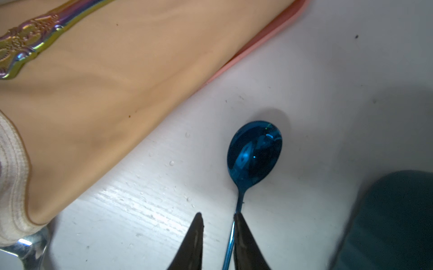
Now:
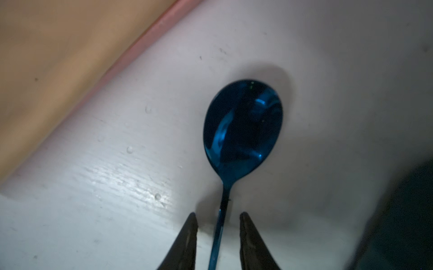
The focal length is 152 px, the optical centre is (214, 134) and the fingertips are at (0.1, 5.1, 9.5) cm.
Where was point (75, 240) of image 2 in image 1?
[121, 233]
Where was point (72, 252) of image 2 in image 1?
[118, 243]
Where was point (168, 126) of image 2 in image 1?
[200, 147]
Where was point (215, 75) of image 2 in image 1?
[235, 113]
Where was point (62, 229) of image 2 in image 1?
[112, 224]
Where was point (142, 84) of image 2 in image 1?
[185, 117]
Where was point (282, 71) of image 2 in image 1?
[282, 112]
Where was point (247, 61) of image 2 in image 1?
[258, 105]
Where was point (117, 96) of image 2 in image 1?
[167, 125]
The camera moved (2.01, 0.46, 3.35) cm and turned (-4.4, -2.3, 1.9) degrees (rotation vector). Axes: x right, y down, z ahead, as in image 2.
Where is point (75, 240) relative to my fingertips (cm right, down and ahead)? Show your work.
Match in image 1: (121, 233)
Lens distortion: small
Without the rotation = (121, 233) rotated by (4.4, 2.3, -1.9) degrees = (136, 218)
Disparity in x = 136 - 75 = 61 px
Pixels from centre = 136 - 214 = -78 px
Depth = (focal length * move right - pixels from centre * move ahead) / disparity = (152 * 2.01 - (-78) * 3.35) / 61 = (305.52 - (-261.3)) / 61 = 566.82 / 61 = 9.3 cm
Right of the camera ≈ -8.5 cm
Down from the camera ≈ 6.1 cm
From the fingertips = (right, down, depth) - fingertips = (-8.5, 6.1, 9.3) - (0.1, 5.1, 9.5) = (-8.6, 1.0, -0.2) cm
Is that point where the fingertips would close? no
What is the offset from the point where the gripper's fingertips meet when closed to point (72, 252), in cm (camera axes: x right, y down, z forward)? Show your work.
Match in image 1: (118, 243)
Lens distortion: small
Without the rotation = (118, 243) rotated by (4.4, 2.3, -1.9) degrees = (134, 227)
Disparity in x = 134 - 72 = 62 px
Pixels from centre = 134 - 214 = -80 px
Depth = (focal length * move right - pixels from centre * move ahead) / disparity = (152 * 2.01 - (-80) * 3.35) / 62 = (305.52 - (-268)) / 62 = 573.52 / 62 = 9.3 cm
Right of the camera ≈ -8.7 cm
Down from the camera ≈ 6.7 cm
From the fingertips = (right, down, depth) - fingertips = (-8.7, 6.7, 9.3) - (0.1, 5.1, 9.5) = (-8.8, 1.6, -0.2) cm
Is that point where the fingertips would close? no
